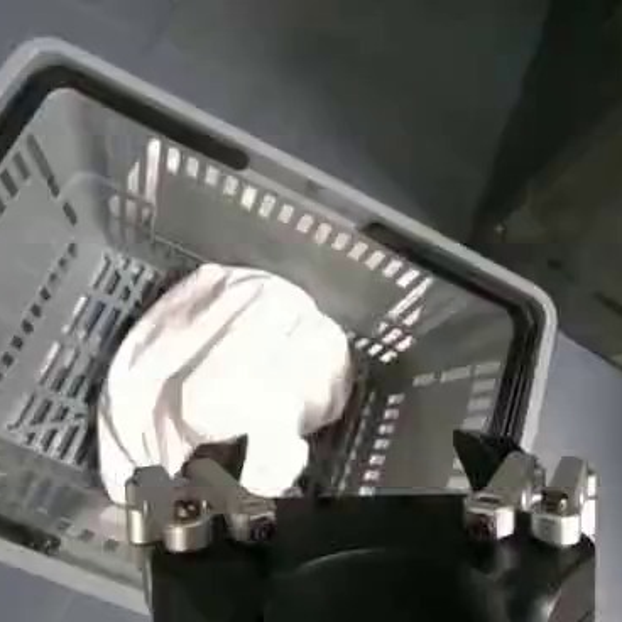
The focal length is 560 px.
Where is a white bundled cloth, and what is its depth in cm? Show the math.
Position in the image: (230, 381)
Opposite edges: (103, 386), (351, 375)
Apparent span = sqrt((351 - 103)**2 + (386 - 375)**2) = 248 px
True span ~ 25.0 cm
Distance from the camera = focal length * true span / apparent span = 560 * 25.0 / 248 = 56.5 cm
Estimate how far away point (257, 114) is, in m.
0.73
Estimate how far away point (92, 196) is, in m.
0.55
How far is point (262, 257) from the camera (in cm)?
55.2
